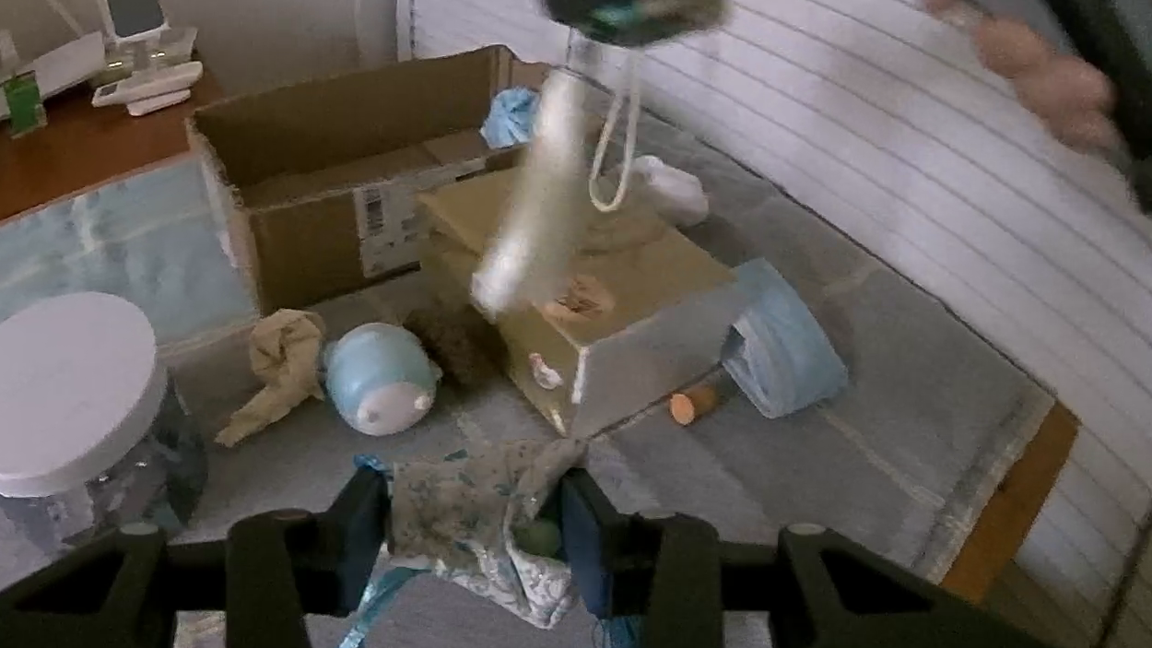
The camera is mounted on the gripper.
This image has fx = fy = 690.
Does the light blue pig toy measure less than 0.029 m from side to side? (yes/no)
No.
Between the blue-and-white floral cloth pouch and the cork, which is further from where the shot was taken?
cork
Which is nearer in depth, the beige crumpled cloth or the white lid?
white lid
